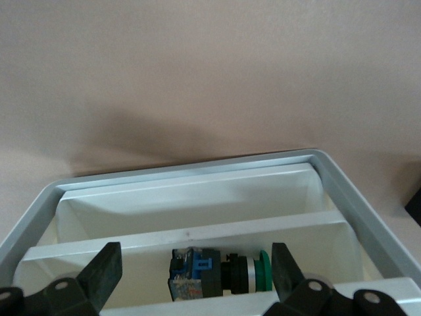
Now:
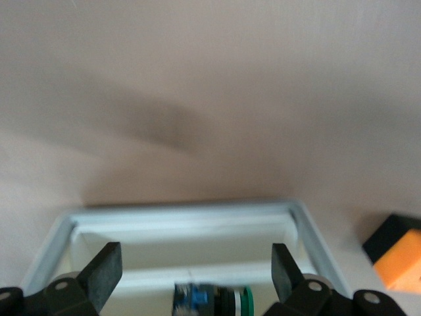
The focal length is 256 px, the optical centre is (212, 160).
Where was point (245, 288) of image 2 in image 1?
[260, 252]
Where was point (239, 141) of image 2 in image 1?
[239, 73]
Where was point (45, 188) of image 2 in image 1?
[28, 154]
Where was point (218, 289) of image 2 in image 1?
[227, 255]
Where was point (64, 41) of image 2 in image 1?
out of view
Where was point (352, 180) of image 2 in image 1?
[387, 117]
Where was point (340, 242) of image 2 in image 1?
[376, 204]
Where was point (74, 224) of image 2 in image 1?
[61, 192]
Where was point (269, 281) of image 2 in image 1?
[289, 241]
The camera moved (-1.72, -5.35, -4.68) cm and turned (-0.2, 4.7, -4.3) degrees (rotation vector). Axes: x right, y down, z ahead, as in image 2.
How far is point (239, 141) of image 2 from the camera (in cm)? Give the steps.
Same point in image 1: (239, 73)
Lens distortion: small
Corrected for the turn = (239, 73) rotated by (0.2, -4.7, 4.3) degrees = (224, 74)
Disparity in y = 74 - 141 = -67 px
Pixels from centre = 74 - 160 = -86 px
Depth = (focal length * move down - pixels from centre * move ahead) / disparity = (256 * (-5.35) - (-86) * (-4.68)) / (-67) = (-1369.6 - 402.48) / (-67) = -1772.08 / (-67) = 26.4 cm
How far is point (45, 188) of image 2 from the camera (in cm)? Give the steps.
Same point in image 1: (28, 154)
Lens distortion: small
Corrected for the turn = (28, 154) rotated by (0.2, -4.7, 4.3) degrees = (-5, 137)
Disparity in y = 137 - 188 = -51 px
Pixels from centre = 137 - 160 = -23 px
Depth = (focal length * move down - pixels from centre * move ahead) / disparity = (256 * (-5.35) - (-23) * (-4.68)) / (-51) = (-1369.6 - 107.64) / (-51) = -1477.24 / (-51) = 29.0 cm
